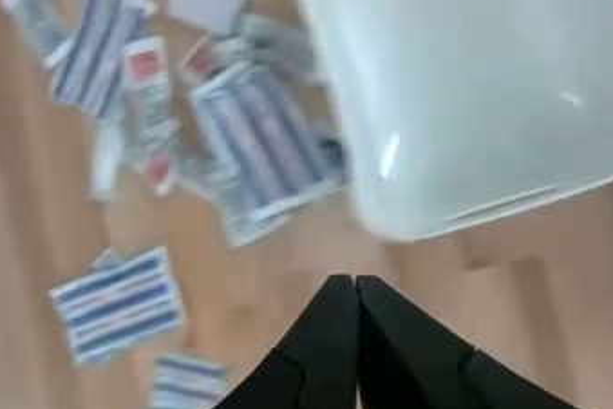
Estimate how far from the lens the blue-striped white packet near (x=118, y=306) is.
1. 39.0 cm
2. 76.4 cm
1. 39.0 cm
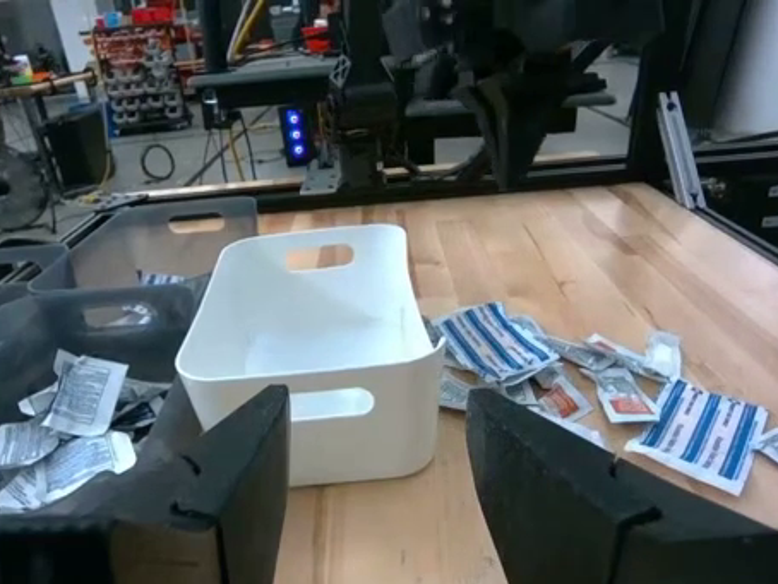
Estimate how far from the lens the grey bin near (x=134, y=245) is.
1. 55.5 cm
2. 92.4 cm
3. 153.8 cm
1. 55.5 cm
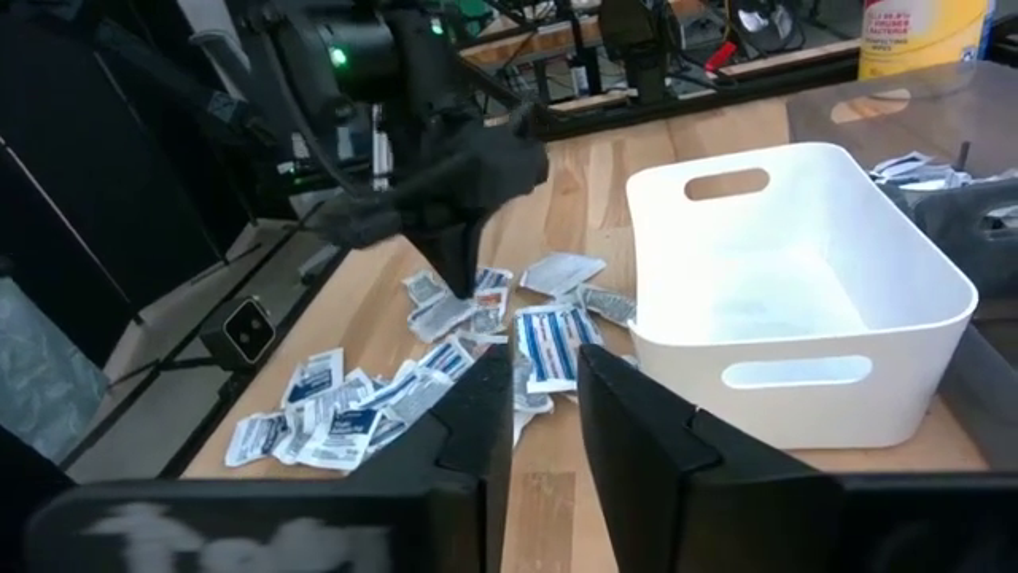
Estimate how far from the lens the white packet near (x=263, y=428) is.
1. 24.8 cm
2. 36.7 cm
2. 36.7 cm
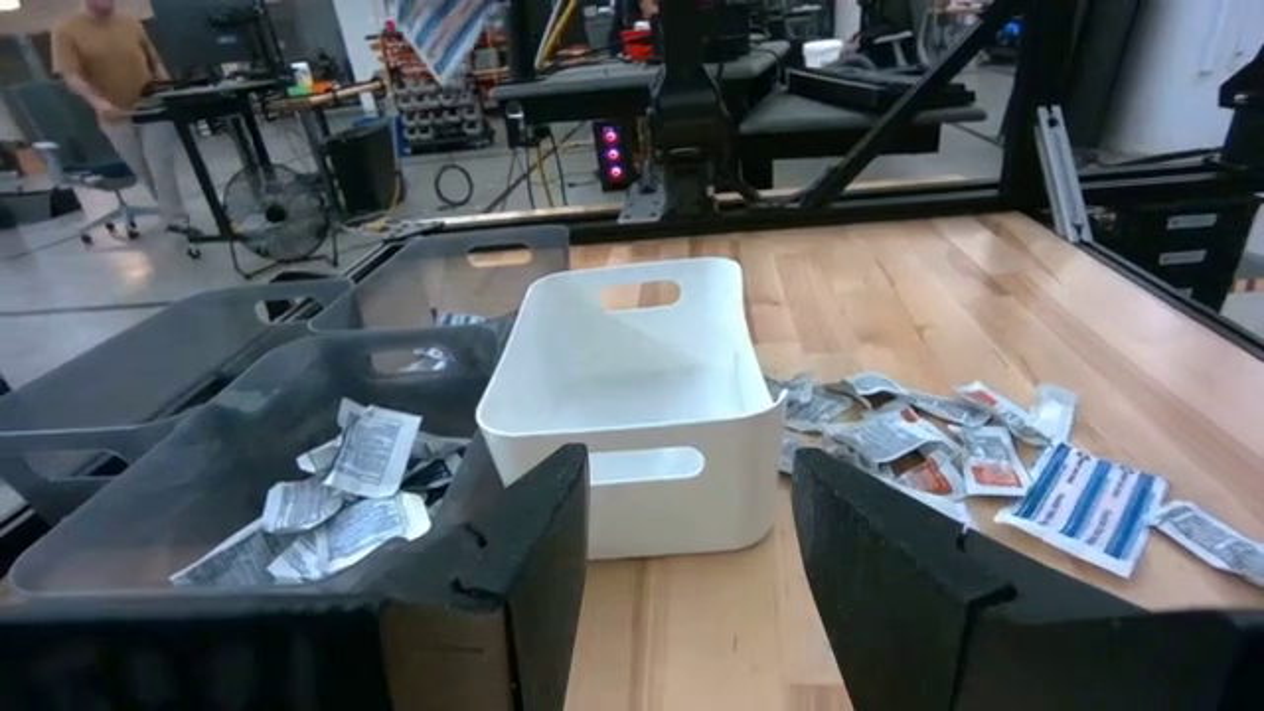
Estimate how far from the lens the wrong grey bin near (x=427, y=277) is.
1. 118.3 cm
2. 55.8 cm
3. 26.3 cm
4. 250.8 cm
2. 55.8 cm
